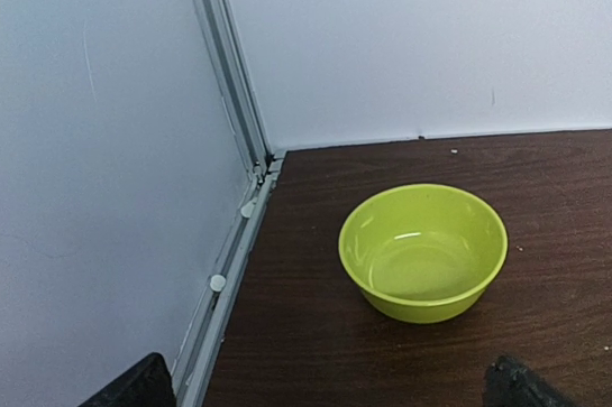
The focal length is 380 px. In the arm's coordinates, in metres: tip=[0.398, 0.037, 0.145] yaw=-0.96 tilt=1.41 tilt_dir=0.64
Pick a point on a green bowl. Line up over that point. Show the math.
Green bowl: at (421, 247)
Spot straight below the gripper: below the picture
Gap right in the picture ≈ 0.052 m
Gap up in the picture ≈ 0.164 m
Picture right, in the arm's axes = (cos(yaw), sin(yaw)) = (cos(-0.96), sin(-0.96)) = (0.574, -0.819)
Picture up, in the arm's axes = (-sin(yaw), cos(yaw)) = (0.819, 0.574)
Move = gap right × picture right + gap up × picture up = 0.052 × (0.574, -0.819) + 0.164 × (0.819, 0.574) = (0.164, 0.052) m
Target = tip + move = (0.398, 0.037) + (0.164, 0.052) = (0.562, 0.089) m
Distance to move = √(0.164² + 0.052²) = 0.172 m
Lined up already (within 0.02 m)? 0.172 ≥ 0.02, so no
